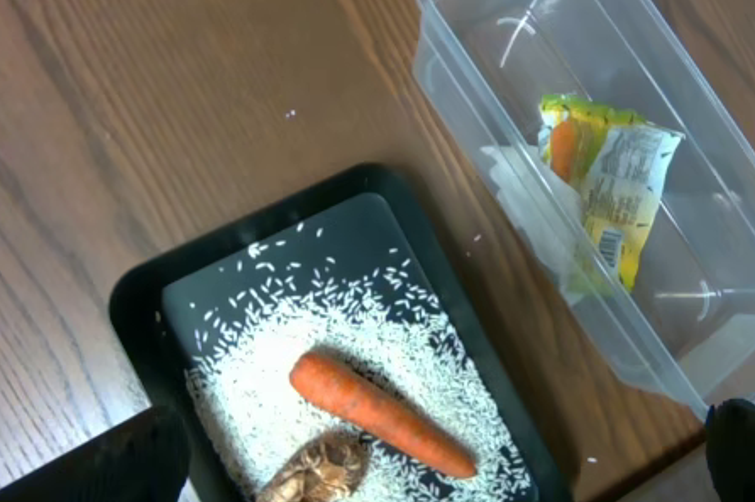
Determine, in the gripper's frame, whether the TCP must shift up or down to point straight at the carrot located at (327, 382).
Down
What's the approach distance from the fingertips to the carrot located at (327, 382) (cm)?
Approximately 18.8cm
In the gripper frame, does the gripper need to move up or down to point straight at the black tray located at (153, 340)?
Down
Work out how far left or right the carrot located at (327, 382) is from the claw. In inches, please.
Left 2.9in
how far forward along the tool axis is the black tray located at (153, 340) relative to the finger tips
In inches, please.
Approximately 7.9in
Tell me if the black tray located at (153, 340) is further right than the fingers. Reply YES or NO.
NO
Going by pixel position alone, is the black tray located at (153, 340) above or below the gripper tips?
Above
